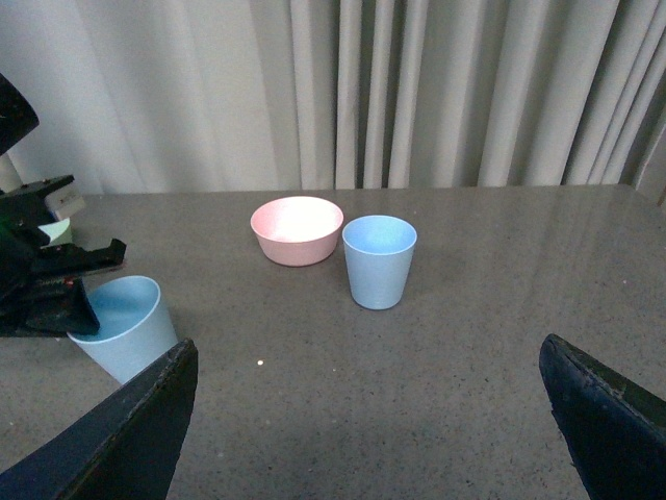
the top blue cup at (x=380, y=242) estimated length: 10.3 centimetres
grip width for the top blue cup at (x=380, y=242): 6.5 centimetres
point-to-point distance the pink bowl at (x=297, y=228)–the top blue cup at (x=380, y=242): 16.6 centimetres
less depth (the top blue cup at (x=380, y=242) vs the pink bowl at (x=297, y=228)): the top blue cup
